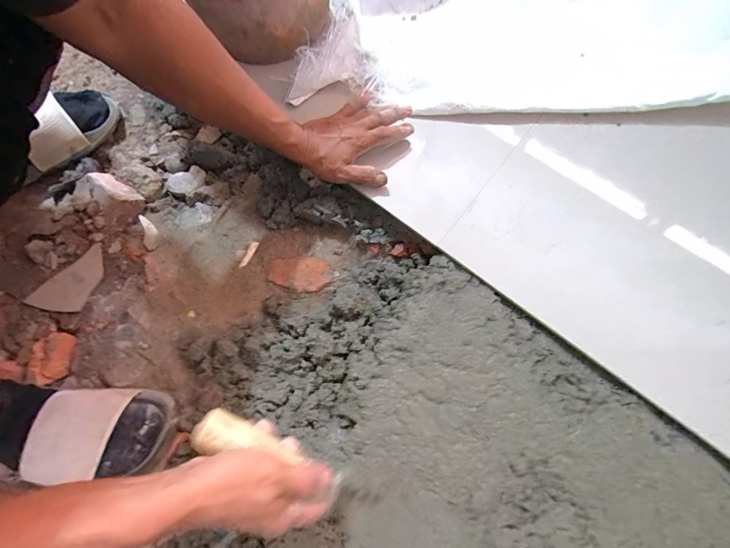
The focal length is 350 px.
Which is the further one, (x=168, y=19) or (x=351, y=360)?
(x=351, y=360)

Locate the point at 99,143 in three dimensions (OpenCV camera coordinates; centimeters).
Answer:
(-40.4, -19.8, 52.8)

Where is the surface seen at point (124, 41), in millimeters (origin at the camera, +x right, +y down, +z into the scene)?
(-188, -181, 271)

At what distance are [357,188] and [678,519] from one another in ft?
1.636

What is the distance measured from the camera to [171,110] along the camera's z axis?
21.39 inches

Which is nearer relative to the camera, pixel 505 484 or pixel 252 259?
pixel 505 484

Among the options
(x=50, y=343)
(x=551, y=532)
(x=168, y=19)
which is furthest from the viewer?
(x=50, y=343)

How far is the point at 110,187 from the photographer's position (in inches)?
19.68

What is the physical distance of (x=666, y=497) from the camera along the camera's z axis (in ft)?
1.170

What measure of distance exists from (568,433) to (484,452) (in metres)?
0.093

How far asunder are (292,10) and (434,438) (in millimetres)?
540

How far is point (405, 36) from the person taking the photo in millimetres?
923

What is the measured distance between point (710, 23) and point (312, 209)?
2.144 feet

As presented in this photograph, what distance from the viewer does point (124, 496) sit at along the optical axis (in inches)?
9.22

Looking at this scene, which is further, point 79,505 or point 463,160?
point 463,160

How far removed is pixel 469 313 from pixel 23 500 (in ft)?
1.323

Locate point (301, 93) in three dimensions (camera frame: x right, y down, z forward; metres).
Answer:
(-0.087, -0.251, 0.482)

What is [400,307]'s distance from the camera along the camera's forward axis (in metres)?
0.424

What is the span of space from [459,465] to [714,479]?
10.40 inches

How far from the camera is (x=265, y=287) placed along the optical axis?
479 millimetres

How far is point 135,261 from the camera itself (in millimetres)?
488

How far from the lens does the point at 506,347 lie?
406 mm

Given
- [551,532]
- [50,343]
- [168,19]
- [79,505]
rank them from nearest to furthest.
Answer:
[79,505] < [168,19] < [551,532] < [50,343]
